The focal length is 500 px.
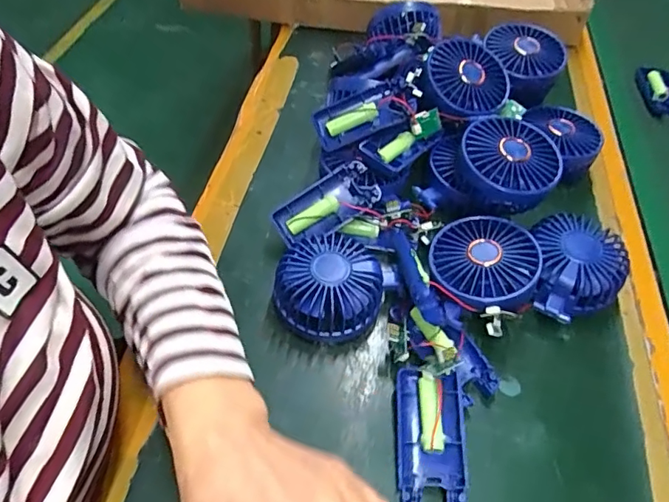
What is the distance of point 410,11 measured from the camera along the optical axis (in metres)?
0.562

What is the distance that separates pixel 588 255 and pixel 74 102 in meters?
0.389

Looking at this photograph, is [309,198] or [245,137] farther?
[245,137]

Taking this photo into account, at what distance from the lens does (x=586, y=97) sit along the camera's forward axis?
0.642 meters

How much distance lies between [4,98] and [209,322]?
14.8 centimetres

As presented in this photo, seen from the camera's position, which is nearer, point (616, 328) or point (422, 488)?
point (422, 488)

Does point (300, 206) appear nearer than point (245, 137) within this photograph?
Yes

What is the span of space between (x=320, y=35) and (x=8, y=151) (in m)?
0.518

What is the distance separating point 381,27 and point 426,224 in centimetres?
28.2

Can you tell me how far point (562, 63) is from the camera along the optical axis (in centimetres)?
52.1

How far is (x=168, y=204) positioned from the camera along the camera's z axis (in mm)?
344

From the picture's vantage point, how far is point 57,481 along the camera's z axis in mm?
236

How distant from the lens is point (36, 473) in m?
0.227

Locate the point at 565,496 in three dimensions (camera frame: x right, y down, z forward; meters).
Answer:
(0.155, 0.165, 0.335)

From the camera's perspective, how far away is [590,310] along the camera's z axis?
1.348 feet

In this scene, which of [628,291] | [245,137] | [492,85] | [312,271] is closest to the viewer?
[312,271]

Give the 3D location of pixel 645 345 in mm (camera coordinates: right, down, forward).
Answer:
(257, 78, 411)

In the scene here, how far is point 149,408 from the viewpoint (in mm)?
351

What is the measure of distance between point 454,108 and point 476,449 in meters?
0.298

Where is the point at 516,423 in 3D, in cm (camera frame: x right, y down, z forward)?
(13.4, 12.7, 36.7)

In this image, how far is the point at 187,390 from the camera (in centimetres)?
25.1

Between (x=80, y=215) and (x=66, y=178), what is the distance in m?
0.025

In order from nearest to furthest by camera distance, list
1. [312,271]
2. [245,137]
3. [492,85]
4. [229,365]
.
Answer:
1. [229,365]
2. [312,271]
3. [492,85]
4. [245,137]
